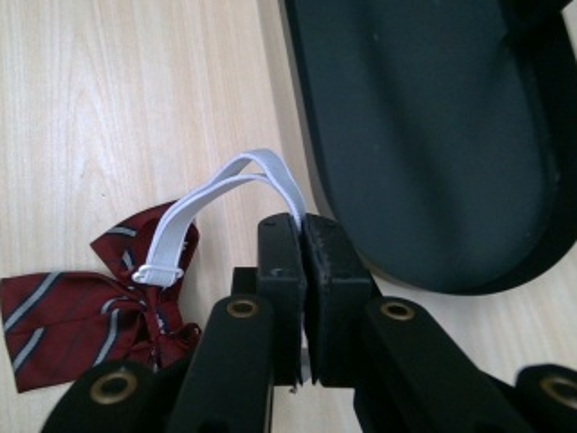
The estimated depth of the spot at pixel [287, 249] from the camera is 0.089m.
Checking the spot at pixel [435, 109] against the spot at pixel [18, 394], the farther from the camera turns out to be the spot at pixel [435, 109].
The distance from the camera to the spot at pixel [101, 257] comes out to 0.216m.
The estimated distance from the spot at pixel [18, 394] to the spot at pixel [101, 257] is 0.087m.
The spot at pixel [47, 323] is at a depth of 0.207m.
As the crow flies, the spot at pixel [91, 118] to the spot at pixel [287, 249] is 0.200m.
